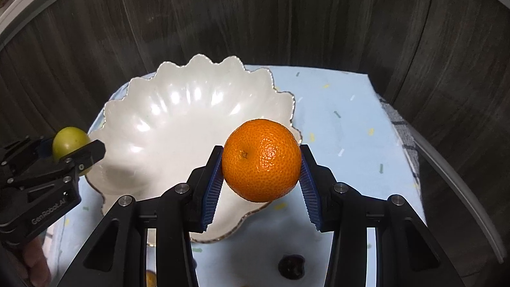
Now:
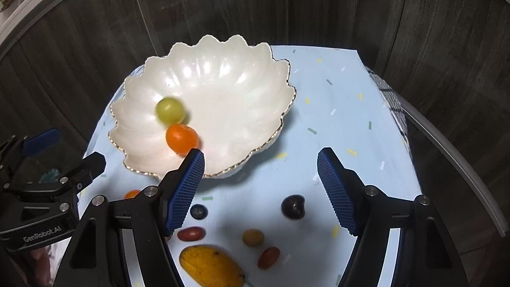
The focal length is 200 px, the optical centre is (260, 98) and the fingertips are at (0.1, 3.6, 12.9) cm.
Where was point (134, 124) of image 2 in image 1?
[115, 157]
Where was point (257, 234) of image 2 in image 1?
out of view
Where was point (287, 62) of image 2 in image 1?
[291, 96]
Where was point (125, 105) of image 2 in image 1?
[105, 134]
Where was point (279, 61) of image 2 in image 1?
[281, 94]
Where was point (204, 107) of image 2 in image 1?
[193, 142]
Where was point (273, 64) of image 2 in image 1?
[274, 97]
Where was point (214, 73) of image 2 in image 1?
[205, 101]
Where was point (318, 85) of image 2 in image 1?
[325, 118]
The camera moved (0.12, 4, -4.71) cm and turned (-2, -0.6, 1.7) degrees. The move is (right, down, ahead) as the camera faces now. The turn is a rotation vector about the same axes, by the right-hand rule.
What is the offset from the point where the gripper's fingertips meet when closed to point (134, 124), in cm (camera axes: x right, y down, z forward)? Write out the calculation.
Match in image 1: (115, 157)
Lens distortion: too large to triangulate
Depth by eye ≈ 27.3 cm
Right of the camera ≈ -20.3 cm
Down from the camera ≈ 4.2 cm
From the fingertips = (right, down, depth) - fingertips = (-20.3, 4.2, 27.3) - (0.1, 3.6, 12.9) = (-20.4, 0.6, 14.4) cm
Would the fingertips close on that exact spot? no
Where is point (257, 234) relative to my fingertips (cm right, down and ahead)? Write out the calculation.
Match in image 1: out of view, so can't triangulate
Depth by eye ≈ 17.6 cm
Right of the camera ≈ -0.3 cm
Down from the camera ≈ 14.4 cm
From the fingertips = (right, down, depth) - fingertips = (-0.3, 14.4, 17.6) - (0.1, 3.6, 12.9) = (-0.4, 10.8, 4.7) cm
Would the fingertips close on that exact spot? no
